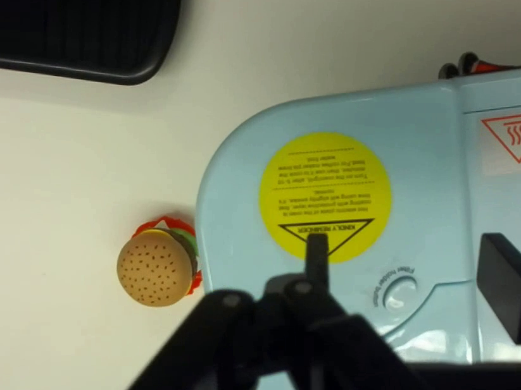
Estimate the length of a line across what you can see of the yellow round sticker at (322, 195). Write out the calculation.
Actual size: about 6.5 cm
Edge pixels: (259, 186), (391, 206)
Apparent size = sqrt((391 - 259)^2 + (206 - 186)^2) = 134 px
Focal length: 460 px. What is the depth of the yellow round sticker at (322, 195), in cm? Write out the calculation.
Distance = focal length * actual size / apparent size = 460 * 6.5 / 134 = 22.3 cm
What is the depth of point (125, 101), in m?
0.441
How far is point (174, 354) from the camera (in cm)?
9.7
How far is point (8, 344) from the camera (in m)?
0.489
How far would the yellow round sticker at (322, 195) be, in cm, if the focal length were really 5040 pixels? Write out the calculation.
Distance = focal length * actual size / apparent size = 5040 * 6.5 / 134 = 244.5 cm
